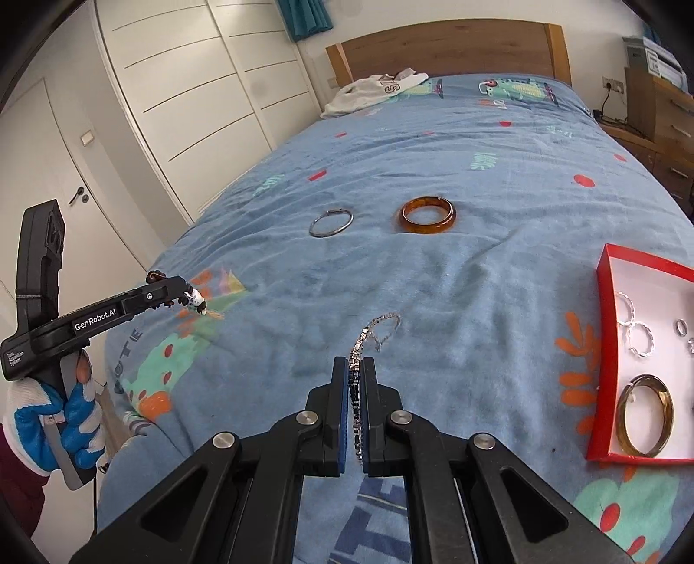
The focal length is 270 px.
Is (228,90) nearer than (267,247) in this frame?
No

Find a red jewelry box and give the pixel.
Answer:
(606, 312)

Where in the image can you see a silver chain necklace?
[376,330]

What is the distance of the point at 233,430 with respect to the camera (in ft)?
0.733

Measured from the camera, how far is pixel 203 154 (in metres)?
1.045

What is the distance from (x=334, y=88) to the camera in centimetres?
157.9

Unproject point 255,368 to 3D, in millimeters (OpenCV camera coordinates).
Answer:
(-106, 78, 269)

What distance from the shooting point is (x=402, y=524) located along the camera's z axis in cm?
13.5

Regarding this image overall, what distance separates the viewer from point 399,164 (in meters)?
0.480

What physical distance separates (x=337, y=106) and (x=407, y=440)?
62.21 inches

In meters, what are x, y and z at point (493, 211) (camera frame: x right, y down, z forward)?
(0.184, -0.110, 0.305)

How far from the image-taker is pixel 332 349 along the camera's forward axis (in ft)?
0.831

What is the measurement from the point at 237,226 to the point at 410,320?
0.439 meters

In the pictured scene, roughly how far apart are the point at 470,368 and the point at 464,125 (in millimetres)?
706

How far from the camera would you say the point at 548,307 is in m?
0.198

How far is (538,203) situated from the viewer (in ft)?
0.963

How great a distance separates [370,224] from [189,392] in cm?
32.8

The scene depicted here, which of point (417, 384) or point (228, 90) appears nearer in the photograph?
point (417, 384)

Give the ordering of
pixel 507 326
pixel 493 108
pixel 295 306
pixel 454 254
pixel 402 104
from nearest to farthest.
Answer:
pixel 507 326
pixel 454 254
pixel 295 306
pixel 493 108
pixel 402 104
